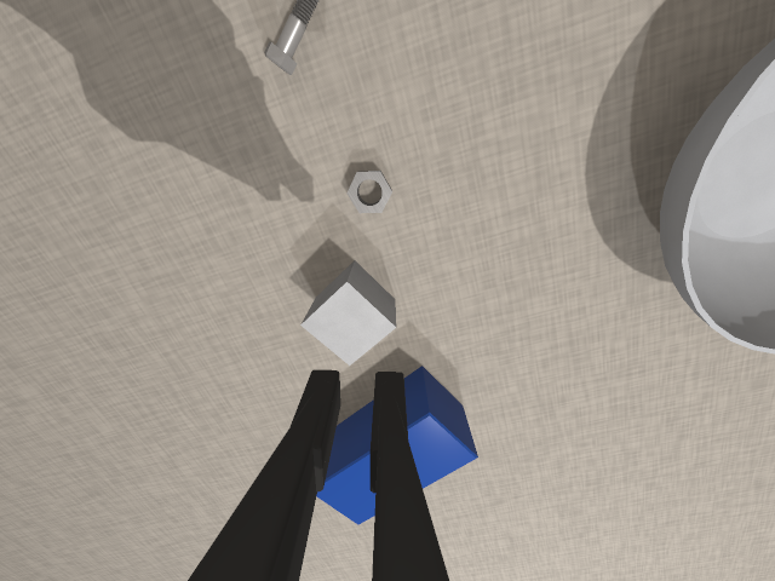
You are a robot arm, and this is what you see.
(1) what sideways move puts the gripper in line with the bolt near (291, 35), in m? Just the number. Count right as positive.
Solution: -0.043
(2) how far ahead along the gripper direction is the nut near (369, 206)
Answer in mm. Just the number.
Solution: 122
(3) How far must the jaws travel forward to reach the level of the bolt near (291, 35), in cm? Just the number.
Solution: 12.1
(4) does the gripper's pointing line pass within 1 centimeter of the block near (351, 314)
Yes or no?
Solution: no
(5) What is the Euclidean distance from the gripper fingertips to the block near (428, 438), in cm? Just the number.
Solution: 14.6
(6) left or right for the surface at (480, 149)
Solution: right
